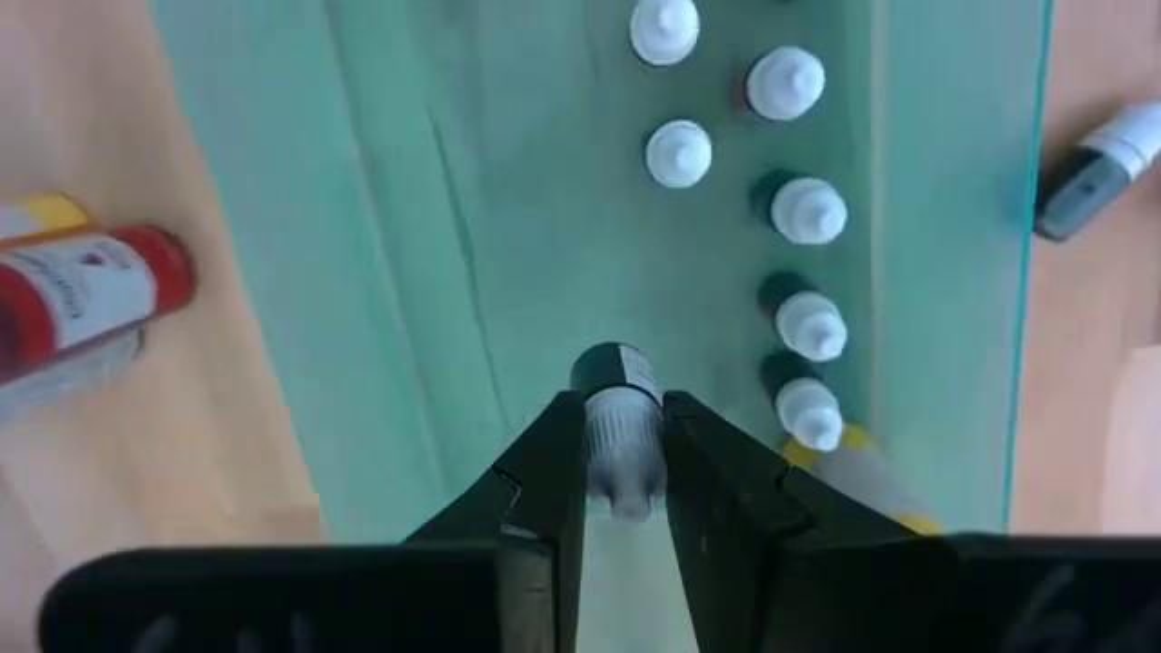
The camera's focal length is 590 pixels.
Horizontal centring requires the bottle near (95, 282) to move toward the right.
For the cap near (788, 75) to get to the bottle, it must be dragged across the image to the left.
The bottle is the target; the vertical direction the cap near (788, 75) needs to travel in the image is down.
